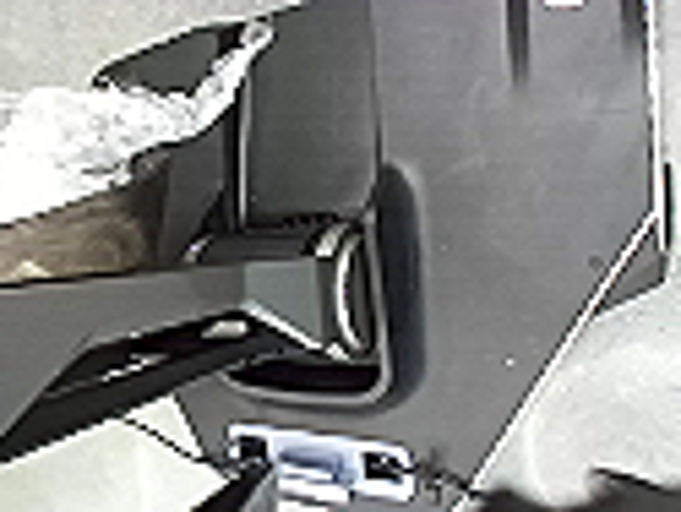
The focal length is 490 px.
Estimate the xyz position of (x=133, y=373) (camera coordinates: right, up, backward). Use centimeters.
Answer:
(-11.4, -6.5, -27.7)

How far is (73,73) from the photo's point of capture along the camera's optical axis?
1.04 m

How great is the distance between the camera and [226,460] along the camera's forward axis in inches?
22.63

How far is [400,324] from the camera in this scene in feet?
1.47

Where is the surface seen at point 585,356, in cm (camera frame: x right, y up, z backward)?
(34.7, -14.3, -67.9)

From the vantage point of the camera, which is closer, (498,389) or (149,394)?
(149,394)

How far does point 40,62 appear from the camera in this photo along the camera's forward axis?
108.0cm

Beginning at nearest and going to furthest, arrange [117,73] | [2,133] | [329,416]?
[2,133]
[329,416]
[117,73]

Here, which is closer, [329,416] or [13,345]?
[13,345]

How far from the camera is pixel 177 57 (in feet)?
1.92

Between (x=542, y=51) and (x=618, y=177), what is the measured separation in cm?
11.9

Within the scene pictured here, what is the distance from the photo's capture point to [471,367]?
1.384 ft

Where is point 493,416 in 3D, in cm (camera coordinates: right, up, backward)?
(13.1, -13.8, -41.7)

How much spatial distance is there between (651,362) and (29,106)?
0.73m

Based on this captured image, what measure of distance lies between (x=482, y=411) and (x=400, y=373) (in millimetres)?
79

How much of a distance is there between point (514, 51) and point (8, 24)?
1162mm

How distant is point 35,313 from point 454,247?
315 mm

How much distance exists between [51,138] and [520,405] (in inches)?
15.72

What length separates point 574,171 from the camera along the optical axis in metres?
0.39

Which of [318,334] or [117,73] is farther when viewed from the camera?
[117,73]

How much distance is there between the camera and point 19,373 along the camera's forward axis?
0.20 m

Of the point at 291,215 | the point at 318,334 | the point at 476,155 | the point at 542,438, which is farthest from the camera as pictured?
the point at 542,438

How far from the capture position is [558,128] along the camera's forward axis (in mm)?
390
